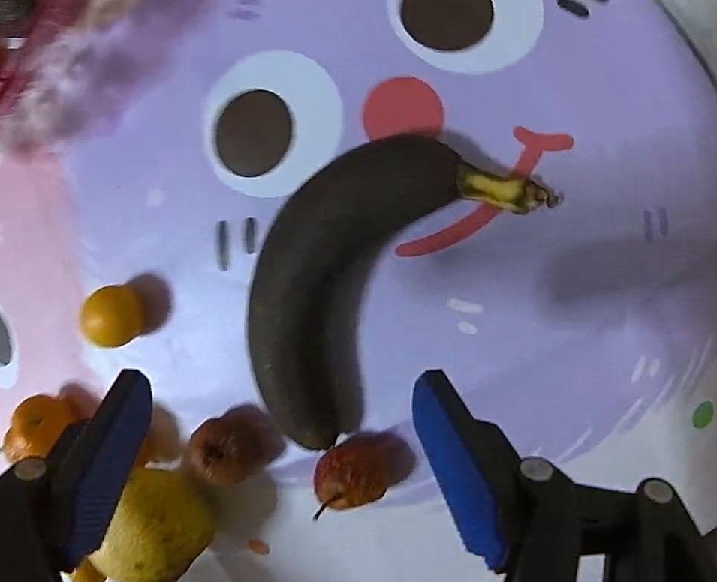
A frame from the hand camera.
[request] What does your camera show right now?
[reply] Your gripper is above a surface printed with a cartoon face, with various fruits lying on it.
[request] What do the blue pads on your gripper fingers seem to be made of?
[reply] Probably rubber or plastic
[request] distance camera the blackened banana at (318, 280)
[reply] 172 mm.
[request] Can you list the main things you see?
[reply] A dark banana, several small fruits, a yellow pear-like fruit, and gripper fingers
